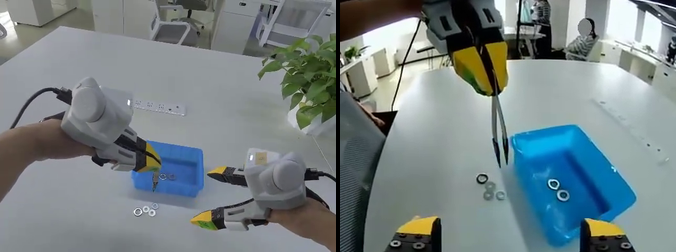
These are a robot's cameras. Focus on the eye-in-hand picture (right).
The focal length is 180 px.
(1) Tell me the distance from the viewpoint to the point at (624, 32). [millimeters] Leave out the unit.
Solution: 3588
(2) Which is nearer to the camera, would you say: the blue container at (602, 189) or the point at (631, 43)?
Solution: blue container at (602, 189)
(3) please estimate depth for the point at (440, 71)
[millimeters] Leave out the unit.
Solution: 715
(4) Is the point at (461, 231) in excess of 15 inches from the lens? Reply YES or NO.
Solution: NO.
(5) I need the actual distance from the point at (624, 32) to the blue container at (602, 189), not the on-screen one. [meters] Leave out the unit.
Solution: 5.359
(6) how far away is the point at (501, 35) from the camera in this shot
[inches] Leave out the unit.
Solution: 6.1
